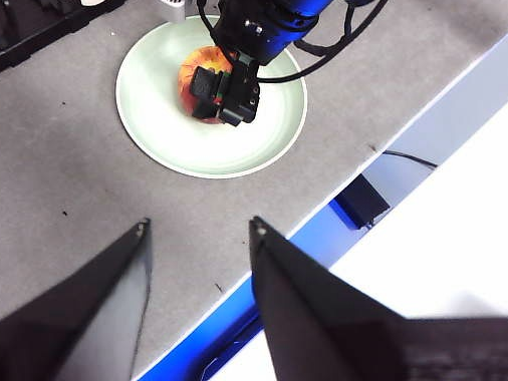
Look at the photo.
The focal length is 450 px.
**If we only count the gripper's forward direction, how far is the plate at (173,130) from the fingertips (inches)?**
13.4 in forward.

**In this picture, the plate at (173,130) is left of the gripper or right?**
The answer is left.

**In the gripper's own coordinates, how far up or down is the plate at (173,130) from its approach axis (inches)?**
The gripper should go 3.3 in down.

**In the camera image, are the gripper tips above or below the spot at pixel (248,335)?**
In the camera image, the gripper tips are above the spot at pixel (248,335).

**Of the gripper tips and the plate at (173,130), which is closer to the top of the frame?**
The plate at (173,130) is closer to the top edge than the gripper tips.

